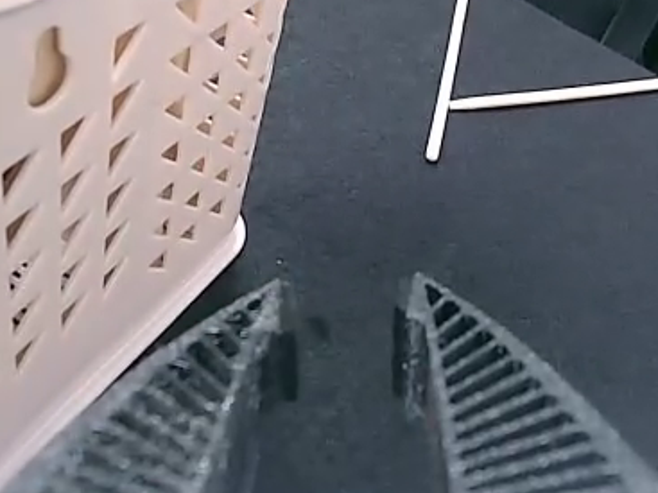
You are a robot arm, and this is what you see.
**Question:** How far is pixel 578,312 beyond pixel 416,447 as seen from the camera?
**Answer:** 5.6cm

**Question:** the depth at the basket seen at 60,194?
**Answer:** 17.8cm

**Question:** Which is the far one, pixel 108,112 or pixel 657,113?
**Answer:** pixel 657,113

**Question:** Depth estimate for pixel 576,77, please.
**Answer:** 44.0cm

